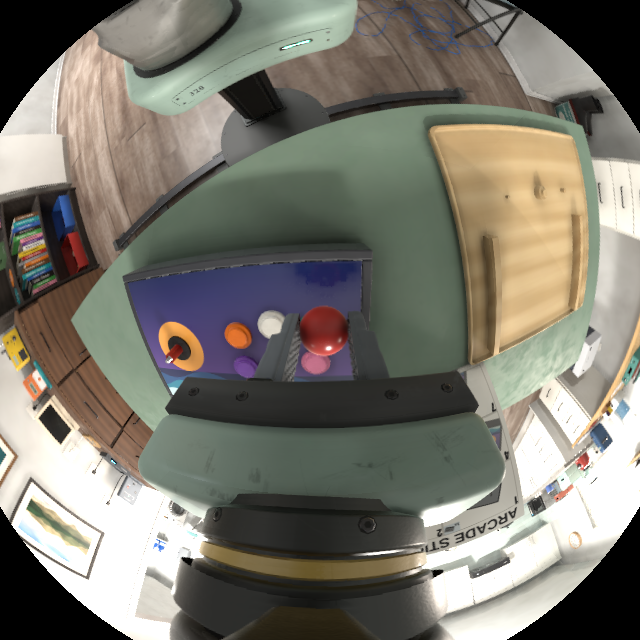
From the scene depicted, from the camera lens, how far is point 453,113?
6.18 inches

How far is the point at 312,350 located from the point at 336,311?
0.03 metres

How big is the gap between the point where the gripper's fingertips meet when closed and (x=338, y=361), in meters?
0.11

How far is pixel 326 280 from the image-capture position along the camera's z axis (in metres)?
0.21

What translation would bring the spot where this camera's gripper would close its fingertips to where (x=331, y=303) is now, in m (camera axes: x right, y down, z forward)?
(0.009, -0.020, 0.062)

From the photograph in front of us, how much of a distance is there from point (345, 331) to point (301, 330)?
0.095 feet

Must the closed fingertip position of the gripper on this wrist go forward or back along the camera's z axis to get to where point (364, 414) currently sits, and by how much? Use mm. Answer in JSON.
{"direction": "back", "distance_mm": 102}

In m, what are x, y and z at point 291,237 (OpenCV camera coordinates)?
(-0.033, -0.096, 0.247)

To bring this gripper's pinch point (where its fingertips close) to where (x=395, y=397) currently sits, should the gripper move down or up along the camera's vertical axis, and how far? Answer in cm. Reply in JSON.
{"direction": "down", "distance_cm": 2.2}

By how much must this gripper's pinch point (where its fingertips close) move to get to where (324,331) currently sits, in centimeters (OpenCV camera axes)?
(0.0, 0.4, -2.5)

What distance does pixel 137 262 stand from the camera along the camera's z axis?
0.853ft

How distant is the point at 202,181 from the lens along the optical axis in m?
0.86

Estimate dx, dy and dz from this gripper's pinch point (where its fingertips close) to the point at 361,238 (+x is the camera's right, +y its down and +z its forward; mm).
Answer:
(45, -98, 81)

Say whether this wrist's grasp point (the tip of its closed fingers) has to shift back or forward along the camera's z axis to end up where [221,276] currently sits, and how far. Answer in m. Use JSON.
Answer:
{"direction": "forward", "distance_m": 0.051}

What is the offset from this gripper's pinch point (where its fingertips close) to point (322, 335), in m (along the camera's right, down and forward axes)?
(-0.002, 0.007, -0.025)

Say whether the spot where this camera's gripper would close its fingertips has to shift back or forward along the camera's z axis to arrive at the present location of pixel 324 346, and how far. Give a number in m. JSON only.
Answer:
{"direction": "back", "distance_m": 0.022}

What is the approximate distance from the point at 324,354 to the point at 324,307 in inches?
1.24

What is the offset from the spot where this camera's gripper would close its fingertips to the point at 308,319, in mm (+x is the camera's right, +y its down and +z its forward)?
(-11, -3, -19)

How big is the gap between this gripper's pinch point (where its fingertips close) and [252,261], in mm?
102

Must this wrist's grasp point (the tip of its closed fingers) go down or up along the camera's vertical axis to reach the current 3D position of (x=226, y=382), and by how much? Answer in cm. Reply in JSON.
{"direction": "down", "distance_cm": 2.1}
